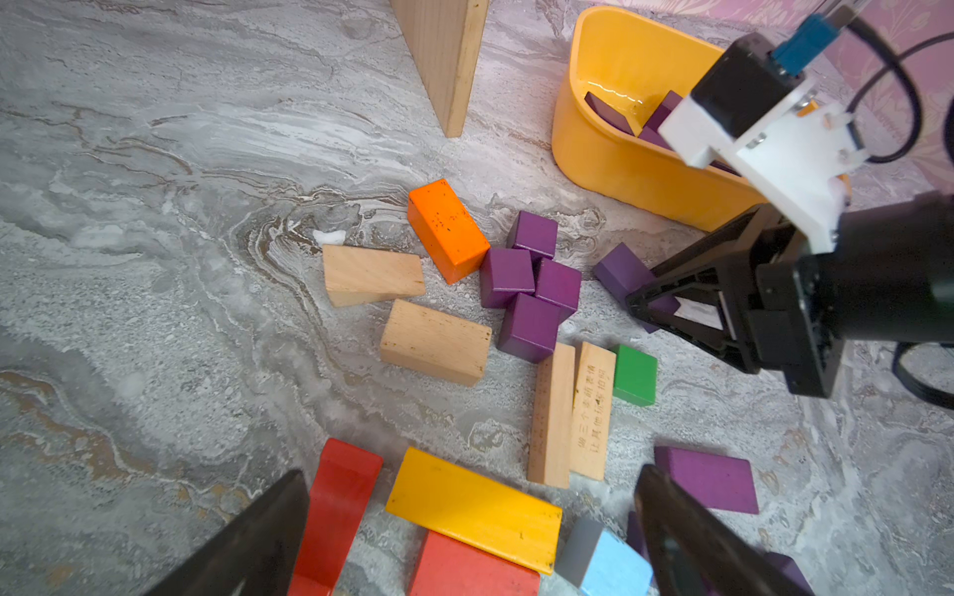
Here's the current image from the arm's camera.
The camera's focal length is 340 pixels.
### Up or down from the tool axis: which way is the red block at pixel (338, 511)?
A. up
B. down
B.

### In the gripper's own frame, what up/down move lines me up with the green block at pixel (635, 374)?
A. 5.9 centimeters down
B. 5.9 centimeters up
A.

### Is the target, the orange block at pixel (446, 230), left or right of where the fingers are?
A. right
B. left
B.

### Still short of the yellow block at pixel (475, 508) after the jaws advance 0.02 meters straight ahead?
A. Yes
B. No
A.

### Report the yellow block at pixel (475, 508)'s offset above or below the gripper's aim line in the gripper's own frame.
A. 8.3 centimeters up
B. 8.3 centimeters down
B.

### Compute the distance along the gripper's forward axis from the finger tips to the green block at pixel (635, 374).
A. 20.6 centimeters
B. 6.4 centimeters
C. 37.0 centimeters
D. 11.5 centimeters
D.

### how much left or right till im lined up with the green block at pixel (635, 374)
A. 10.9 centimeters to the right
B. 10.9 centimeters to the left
A.

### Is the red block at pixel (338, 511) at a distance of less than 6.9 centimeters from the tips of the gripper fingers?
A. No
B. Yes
A.

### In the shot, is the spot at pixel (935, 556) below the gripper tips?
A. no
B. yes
B.

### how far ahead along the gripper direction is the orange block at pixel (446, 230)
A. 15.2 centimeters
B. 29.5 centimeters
A.

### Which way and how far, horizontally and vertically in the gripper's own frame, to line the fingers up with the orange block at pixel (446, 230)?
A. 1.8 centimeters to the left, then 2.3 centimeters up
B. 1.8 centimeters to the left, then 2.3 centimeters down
A.

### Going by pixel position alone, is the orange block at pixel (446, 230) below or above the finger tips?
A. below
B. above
B.

